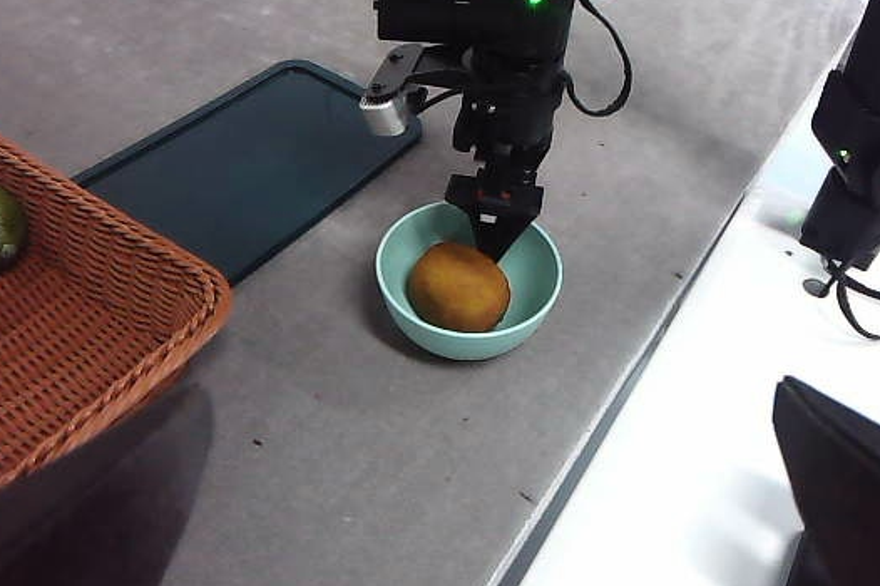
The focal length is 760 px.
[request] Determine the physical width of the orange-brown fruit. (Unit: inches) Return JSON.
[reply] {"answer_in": 2.7}
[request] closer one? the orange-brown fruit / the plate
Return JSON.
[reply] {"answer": "orange-brown fruit"}
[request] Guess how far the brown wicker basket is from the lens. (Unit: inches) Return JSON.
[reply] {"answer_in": 18.7}
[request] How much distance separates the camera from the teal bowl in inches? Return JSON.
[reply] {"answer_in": 18.6}
